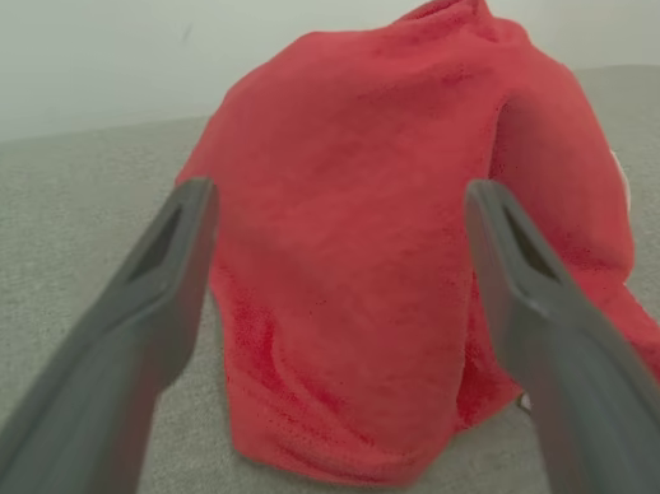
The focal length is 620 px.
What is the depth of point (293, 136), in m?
0.205
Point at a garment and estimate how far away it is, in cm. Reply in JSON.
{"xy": [409, 107], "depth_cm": 18.7}
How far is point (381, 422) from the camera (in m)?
0.192
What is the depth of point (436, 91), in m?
0.184
